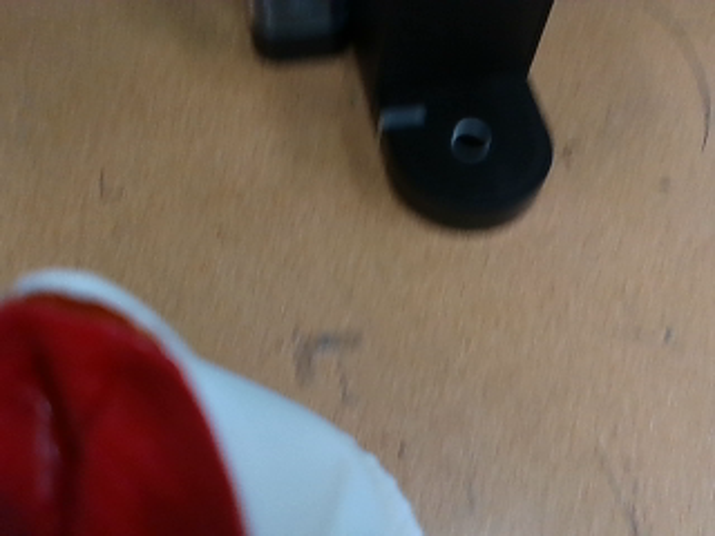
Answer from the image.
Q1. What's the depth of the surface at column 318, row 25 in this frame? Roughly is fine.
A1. 52 cm

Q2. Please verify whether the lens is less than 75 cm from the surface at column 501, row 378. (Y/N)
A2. Y

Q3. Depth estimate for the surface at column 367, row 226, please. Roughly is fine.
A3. 48 cm

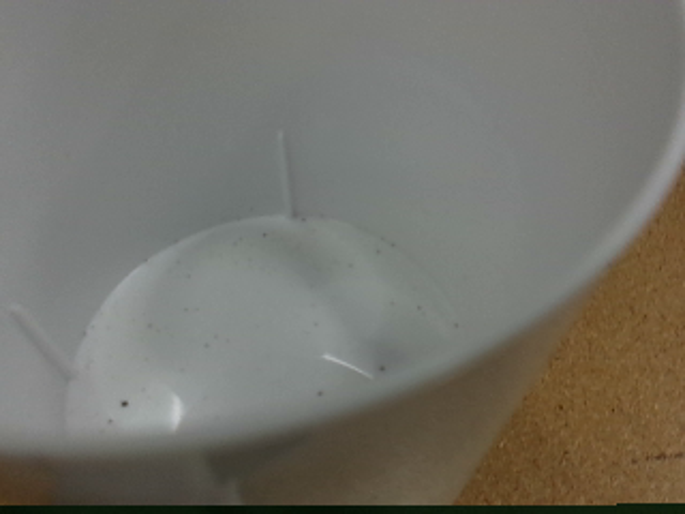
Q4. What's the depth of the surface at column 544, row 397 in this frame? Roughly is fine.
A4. 35 cm

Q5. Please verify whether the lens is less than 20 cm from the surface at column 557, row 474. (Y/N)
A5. N

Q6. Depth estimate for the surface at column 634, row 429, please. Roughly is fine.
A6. 34 cm

